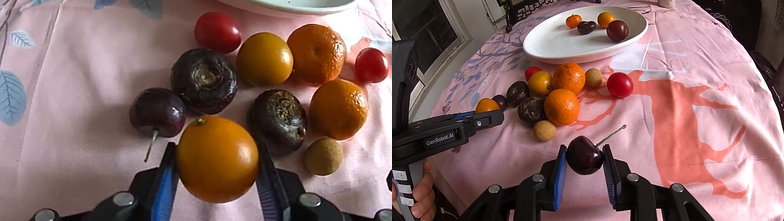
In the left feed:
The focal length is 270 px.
the round orange fruit at pixel x=216, y=157, width
[cm] Round it. Digits only.
3
So how far away from us is the round orange fruit at pixel x=216, y=157 in this picture, in cm? Round it. Digits only.
10
What's the depth to the cherry at pixel x=157, y=111, in cm? Round it. Digits only.
14
